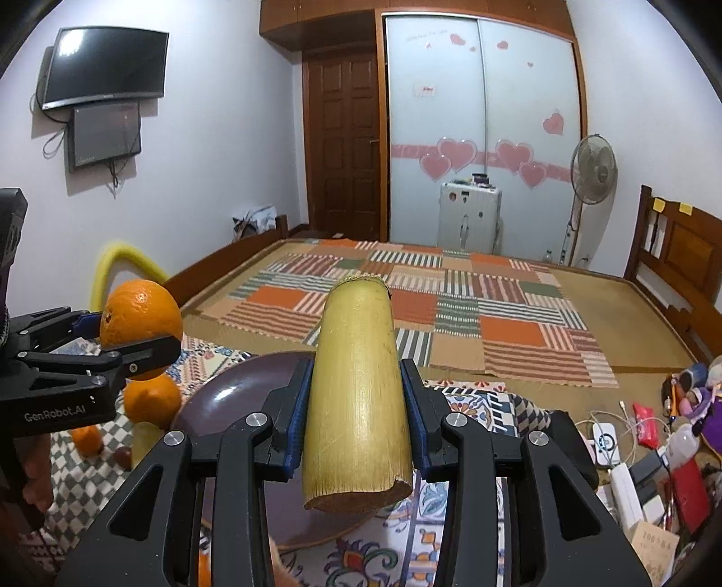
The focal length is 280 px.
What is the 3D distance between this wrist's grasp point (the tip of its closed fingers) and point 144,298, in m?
0.13

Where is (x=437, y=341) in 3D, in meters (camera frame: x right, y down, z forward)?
(0.198, 0.095, 0.624)

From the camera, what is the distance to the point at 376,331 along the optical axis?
113 millimetres

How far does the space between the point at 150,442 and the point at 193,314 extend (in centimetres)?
69.3

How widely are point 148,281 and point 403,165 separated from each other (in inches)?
78.07

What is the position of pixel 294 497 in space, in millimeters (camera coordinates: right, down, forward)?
(-39, 134, 153)

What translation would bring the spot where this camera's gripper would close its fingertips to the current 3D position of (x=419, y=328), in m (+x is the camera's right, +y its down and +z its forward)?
(0.165, 0.032, 0.545)

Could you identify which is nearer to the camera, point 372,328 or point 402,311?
point 372,328

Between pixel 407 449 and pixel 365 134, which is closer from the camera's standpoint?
pixel 407 449

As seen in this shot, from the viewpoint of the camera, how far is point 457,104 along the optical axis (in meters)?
1.48

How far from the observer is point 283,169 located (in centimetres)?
237.2

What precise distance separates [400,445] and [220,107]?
83.48 inches

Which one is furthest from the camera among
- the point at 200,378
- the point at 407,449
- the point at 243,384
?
the point at 200,378

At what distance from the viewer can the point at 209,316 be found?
2.469 feet

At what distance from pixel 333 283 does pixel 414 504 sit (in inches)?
31.19

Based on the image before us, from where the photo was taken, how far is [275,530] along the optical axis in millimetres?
124

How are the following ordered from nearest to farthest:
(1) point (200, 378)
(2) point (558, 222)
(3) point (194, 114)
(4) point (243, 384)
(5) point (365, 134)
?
(4) point (243, 384) < (1) point (200, 378) < (3) point (194, 114) < (2) point (558, 222) < (5) point (365, 134)

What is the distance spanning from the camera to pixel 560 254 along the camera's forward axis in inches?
65.43

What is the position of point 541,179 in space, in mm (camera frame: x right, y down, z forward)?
(1333, -852, 1502)

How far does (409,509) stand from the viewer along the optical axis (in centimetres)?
15.2

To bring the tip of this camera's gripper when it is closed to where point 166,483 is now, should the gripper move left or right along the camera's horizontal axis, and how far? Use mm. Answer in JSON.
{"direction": "left", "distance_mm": 47}

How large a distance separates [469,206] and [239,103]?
1786mm

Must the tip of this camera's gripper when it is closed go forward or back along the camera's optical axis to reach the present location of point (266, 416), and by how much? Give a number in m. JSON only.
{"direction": "back", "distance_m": 0.051}

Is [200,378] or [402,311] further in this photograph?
[402,311]

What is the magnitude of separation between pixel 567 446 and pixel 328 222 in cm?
280.6

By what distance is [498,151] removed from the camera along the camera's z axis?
1538mm

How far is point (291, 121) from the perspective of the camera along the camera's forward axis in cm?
231.5
